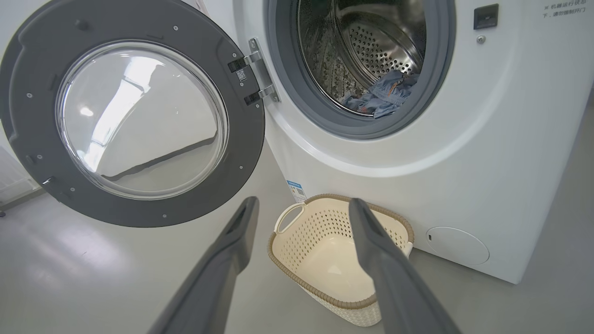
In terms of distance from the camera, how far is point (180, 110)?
1.346 ft

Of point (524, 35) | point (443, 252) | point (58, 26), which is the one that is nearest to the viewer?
point (524, 35)

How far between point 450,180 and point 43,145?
2.112ft

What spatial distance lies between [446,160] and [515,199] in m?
0.090

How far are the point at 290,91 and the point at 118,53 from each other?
0.293 m

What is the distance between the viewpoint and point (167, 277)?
675 mm

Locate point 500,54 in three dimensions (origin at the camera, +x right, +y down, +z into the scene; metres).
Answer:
(0.201, -0.110, 0.214)

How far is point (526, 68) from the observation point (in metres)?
0.198

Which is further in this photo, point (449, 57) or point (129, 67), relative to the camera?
point (129, 67)

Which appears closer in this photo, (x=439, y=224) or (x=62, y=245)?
(x=439, y=224)

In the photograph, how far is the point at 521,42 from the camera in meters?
0.193

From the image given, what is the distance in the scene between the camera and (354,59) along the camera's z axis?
561mm

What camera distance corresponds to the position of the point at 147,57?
365mm

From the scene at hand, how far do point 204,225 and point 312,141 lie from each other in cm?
56.8

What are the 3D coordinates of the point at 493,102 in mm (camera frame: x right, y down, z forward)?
(210, -69, 235)

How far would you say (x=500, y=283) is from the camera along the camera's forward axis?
374 mm

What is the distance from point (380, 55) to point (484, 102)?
369mm

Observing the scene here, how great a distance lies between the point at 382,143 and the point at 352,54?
303 mm

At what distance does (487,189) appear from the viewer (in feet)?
0.948

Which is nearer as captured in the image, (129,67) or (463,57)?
(463,57)

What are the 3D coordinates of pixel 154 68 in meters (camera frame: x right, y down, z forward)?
(-0.238, -0.165, 0.373)

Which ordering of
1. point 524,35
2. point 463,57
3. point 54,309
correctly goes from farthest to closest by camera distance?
point 54,309, point 463,57, point 524,35

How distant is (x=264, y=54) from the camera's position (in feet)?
1.456
